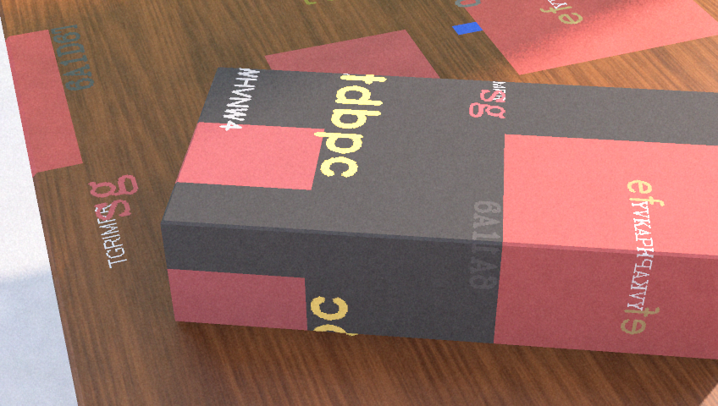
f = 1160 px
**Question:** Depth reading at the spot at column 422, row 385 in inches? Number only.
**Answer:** 14

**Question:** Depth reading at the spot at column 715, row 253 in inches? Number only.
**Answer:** 13

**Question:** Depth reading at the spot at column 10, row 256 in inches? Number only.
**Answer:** 54

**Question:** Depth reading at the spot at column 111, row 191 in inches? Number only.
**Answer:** 17

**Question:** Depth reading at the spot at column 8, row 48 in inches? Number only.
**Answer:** 20

